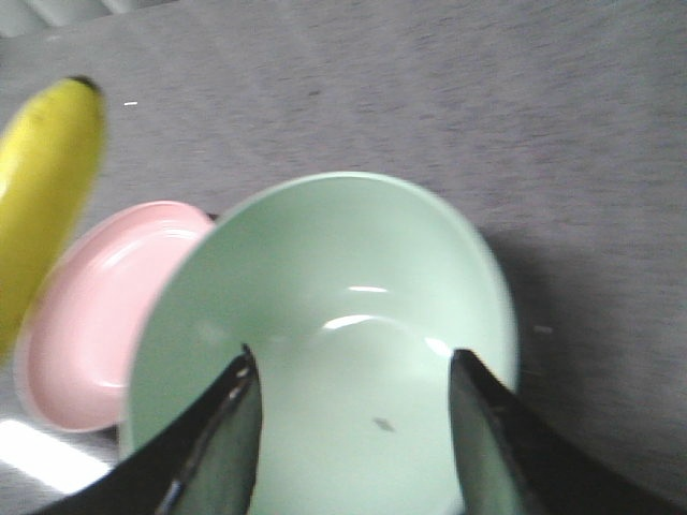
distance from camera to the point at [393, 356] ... 31.5 centimetres.
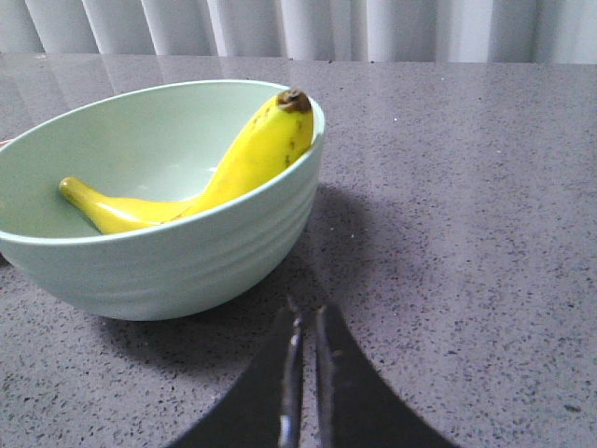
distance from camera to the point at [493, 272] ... 27.6 centimetres.
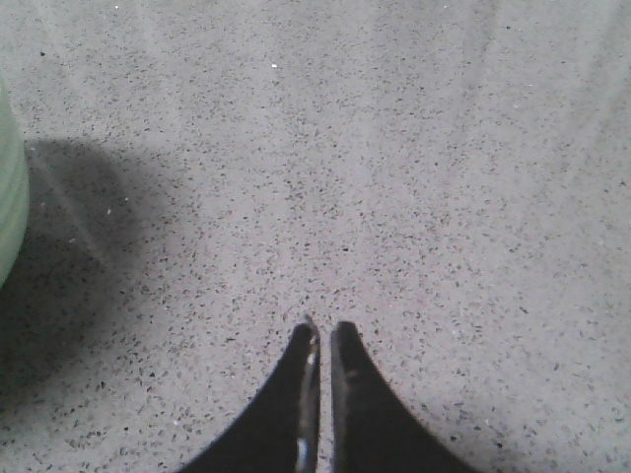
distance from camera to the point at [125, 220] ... 27.2 centimetres.
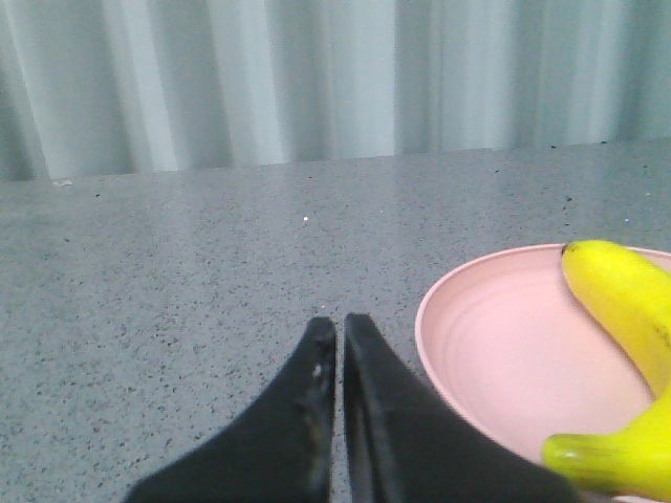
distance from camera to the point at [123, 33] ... 63.7 centimetres.
